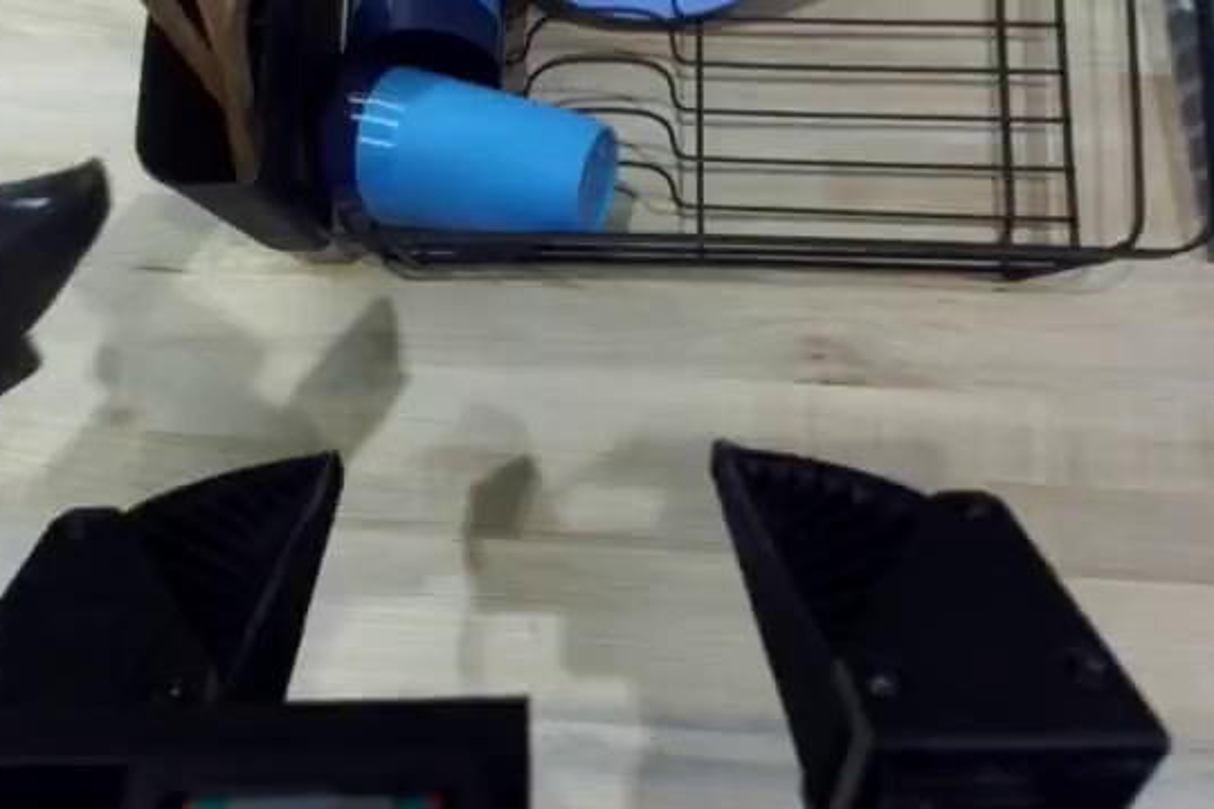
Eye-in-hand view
Query: how long the light-blue plastic cup at pixel (x=477, y=158) is?
Result: Somewhere around 119 millimetres.
Query: Confirm or deny: the light-blue plastic cup at pixel (x=477, y=158) is wider than 30 millimetres.
Result: Yes.
Query: Camera-to-light-blue plastic cup at pixel (x=477, y=158) range?
Result: Estimated at 353 millimetres.
